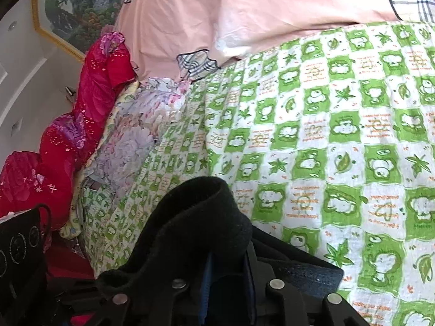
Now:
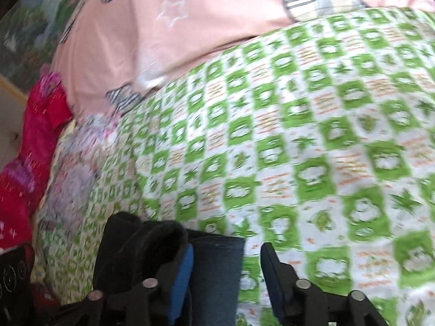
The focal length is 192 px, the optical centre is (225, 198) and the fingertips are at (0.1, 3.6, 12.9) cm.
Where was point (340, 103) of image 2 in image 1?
out of view
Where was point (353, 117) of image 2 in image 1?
out of view
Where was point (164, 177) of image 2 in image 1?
[242, 160]
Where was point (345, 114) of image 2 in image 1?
out of view
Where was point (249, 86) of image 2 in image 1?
[355, 77]
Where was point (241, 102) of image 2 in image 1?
[346, 93]
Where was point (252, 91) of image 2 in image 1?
[359, 84]
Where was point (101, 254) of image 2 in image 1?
[145, 230]
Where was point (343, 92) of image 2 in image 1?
out of view
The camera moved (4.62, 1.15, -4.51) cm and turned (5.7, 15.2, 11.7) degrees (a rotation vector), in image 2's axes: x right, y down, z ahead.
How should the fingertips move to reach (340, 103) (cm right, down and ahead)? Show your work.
Same point in image 1: out of view, so can't triangulate
Depth by eye ≈ 17.7 cm
Right of the camera ≈ 13.6 cm
Down from the camera ≈ -11.3 cm
Offset = (right, down, depth) - fingertips = (13.6, -11.3, 17.7) - (0.1, 3.6, 12.9) = (13.5, -14.9, 4.8) cm
Between the fingers? no
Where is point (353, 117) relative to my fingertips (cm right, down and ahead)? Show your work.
Same point in image 1: out of view, so can't triangulate
Depth by eye ≈ 16.3 cm
Right of the camera ≈ 14.1 cm
Down from the camera ≈ -8.9 cm
Offset = (right, down, depth) - fingertips = (14.1, -8.9, 16.3) - (0.1, 3.6, 12.9) = (14.0, -12.5, 3.4) cm
Between the fingers? no
